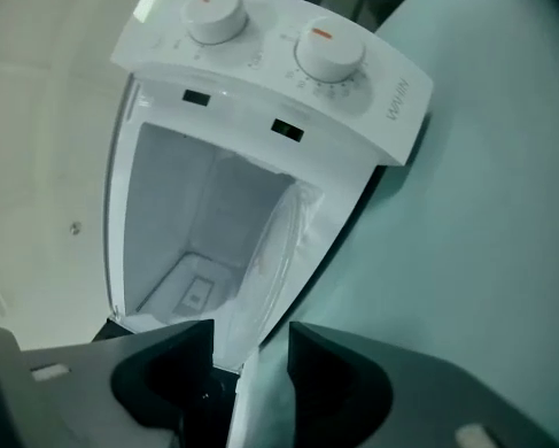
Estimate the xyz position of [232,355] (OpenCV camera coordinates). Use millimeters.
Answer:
(-67, 204, 220)

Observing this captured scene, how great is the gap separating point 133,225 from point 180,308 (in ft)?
0.729

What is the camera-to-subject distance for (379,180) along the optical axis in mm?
167

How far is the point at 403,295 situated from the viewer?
0.096m

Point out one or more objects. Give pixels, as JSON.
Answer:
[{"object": "turntable plate", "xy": [270, 272]}]

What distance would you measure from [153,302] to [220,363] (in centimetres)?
16.7

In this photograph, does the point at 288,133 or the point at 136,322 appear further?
the point at 136,322

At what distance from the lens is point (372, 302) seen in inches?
4.63

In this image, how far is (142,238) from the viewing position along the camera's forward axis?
0.198 m

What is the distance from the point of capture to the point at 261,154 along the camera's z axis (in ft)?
0.451

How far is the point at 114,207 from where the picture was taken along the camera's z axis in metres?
0.138

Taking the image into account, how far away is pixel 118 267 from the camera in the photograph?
16.1cm

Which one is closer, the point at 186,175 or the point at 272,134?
the point at 272,134

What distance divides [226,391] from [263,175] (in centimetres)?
42.9

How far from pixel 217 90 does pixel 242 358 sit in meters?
0.335

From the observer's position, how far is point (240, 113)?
0.125m

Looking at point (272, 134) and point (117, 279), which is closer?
point (272, 134)

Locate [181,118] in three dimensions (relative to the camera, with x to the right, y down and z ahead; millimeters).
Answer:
(-78, -91, 122)
